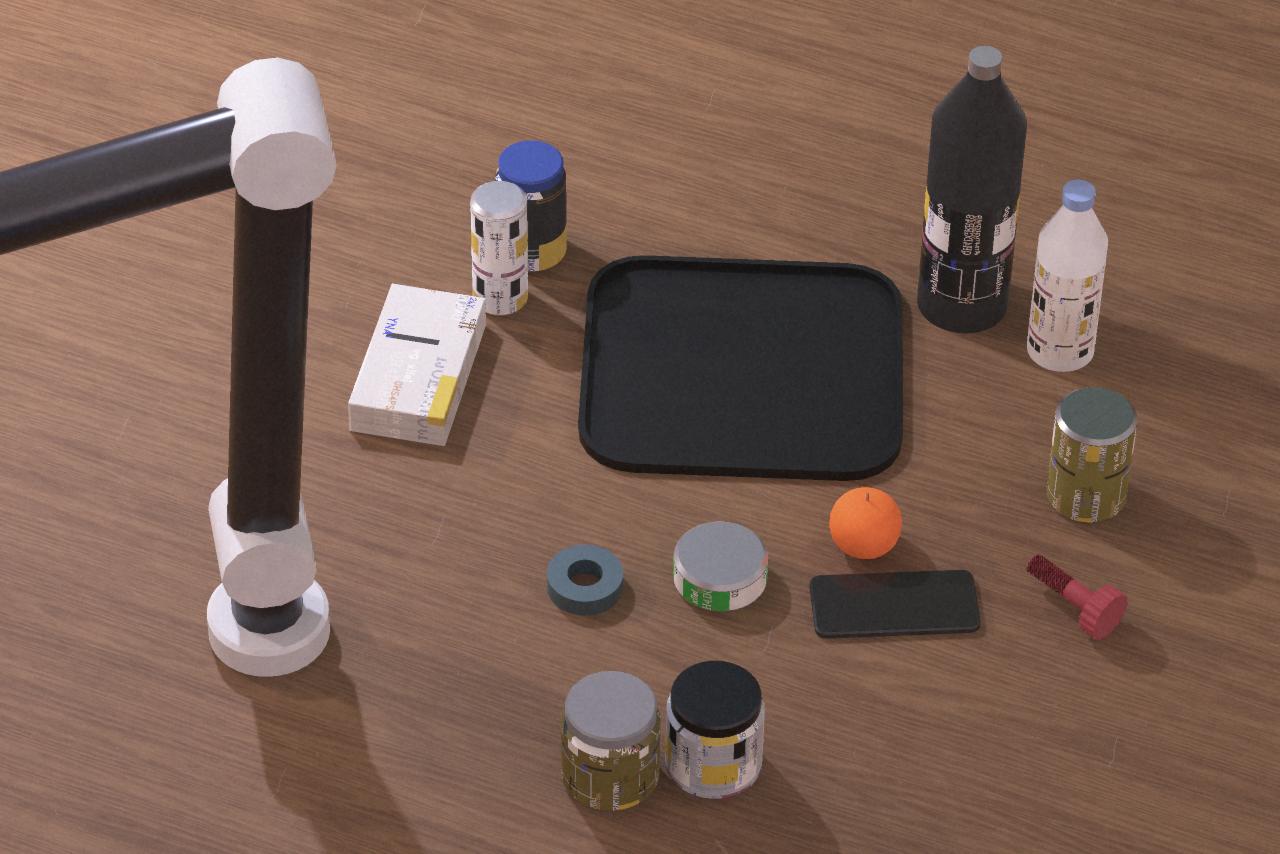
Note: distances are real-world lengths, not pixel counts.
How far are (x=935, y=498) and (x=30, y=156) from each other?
99.0cm

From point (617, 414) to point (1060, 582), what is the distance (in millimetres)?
460

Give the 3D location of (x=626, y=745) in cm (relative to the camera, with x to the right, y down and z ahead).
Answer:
(-1.1, 26.9, 352.3)

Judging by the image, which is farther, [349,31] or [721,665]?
[349,31]

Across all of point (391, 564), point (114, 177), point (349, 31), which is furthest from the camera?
point (349, 31)

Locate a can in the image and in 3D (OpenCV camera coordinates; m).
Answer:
(499, 246), at (-0.132, -0.170, 3.934)

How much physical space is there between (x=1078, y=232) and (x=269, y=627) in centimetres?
83.2

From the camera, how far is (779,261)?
159.21 inches

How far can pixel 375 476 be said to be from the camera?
12.648ft

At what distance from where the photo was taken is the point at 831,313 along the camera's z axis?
4008 millimetres

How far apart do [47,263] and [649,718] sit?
2.880 feet

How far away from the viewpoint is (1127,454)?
377.4 cm

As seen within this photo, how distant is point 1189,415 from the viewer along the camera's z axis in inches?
154.44

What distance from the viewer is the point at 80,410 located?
391.0 cm

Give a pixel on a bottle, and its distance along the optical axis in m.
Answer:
(972, 200), 3.872 m

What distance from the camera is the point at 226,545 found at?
359.2 centimetres

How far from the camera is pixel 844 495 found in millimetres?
3775

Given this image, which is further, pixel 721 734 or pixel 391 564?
pixel 391 564

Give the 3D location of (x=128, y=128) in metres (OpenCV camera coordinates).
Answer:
(-0.513, -0.299, 4.185)
